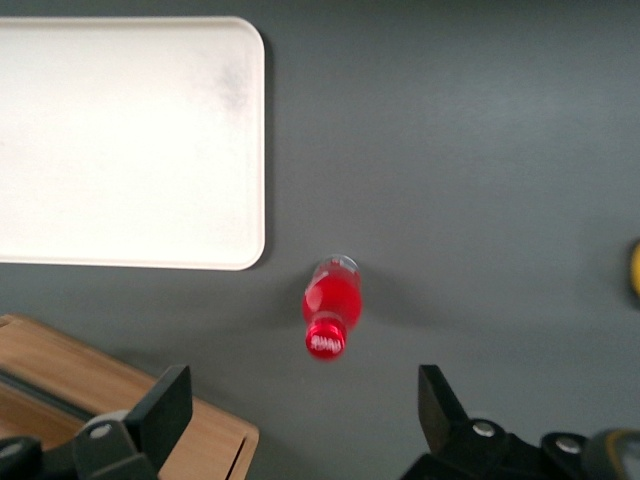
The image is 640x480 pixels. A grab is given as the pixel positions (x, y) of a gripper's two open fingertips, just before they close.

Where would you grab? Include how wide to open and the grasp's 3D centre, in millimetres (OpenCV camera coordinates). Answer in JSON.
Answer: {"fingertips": [[286, 315], [370, 323]], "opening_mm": 62, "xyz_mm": [3, 57, 281]}

